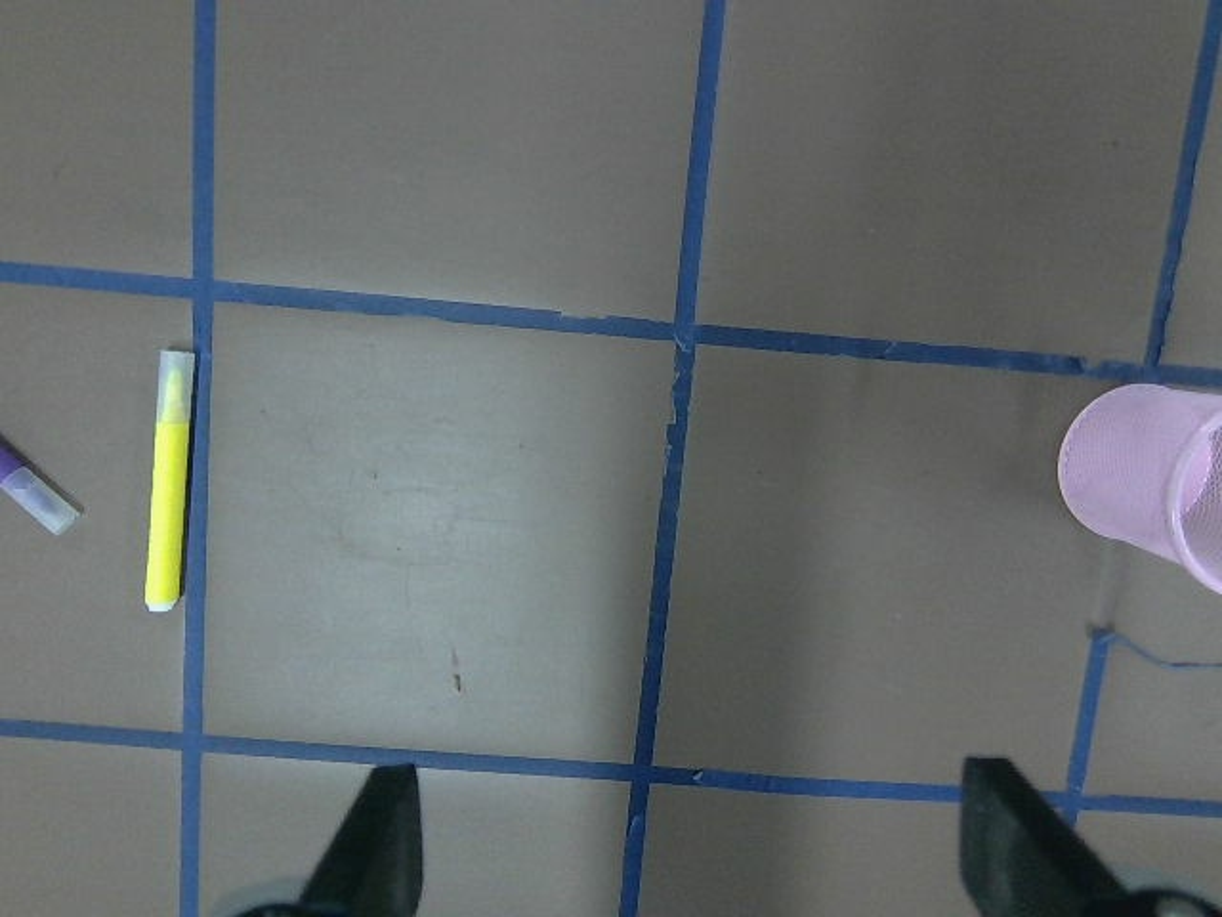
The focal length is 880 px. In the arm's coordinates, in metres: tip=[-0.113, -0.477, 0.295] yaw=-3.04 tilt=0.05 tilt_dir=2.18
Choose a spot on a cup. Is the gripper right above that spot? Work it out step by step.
Cup: pixel (1146, 482)
Where the gripper would land: (624, 482)
Error right in the picture: about 0.224 m
Error up in the picture: about 0.012 m
Picture right, in the arm's axes = (cos(yaw), sin(yaw)) = (cos(-3.04), sin(-3.04)) = (-0.995, -0.101)
Picture up, in the arm's axes = (-sin(yaw), cos(yaw)) = (0.101, -0.995)
Move = error right * picture right + error up * picture up = 0.224 * (-0.995, -0.101) + 0.012 * (0.101, -0.995) = (-0.222, -0.035) m
Goal = tip + move = (-0.113, -0.477) + (-0.222, -0.035) = (-0.335, -0.512) m
Length of the move = sqrt((-0.222)^2 + (-0.035)^2) = 0.225 m
Lined up (within 0.02 m)? 0.225 >= 0.02, so no
